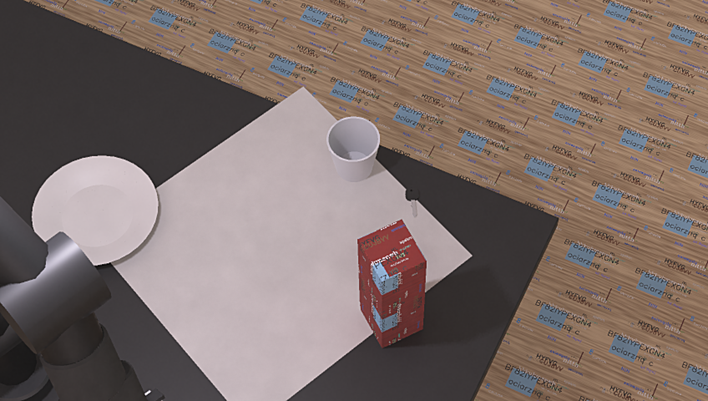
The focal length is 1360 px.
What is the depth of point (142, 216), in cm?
208.6
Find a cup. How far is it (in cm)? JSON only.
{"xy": [353, 147], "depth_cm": 213.8}
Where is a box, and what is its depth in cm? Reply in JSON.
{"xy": [391, 282], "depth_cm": 181.1}
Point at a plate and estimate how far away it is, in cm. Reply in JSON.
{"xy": [98, 206], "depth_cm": 210.5}
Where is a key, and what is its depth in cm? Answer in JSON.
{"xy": [412, 198], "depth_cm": 210.2}
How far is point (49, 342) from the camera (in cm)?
136.5
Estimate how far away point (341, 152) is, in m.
2.133
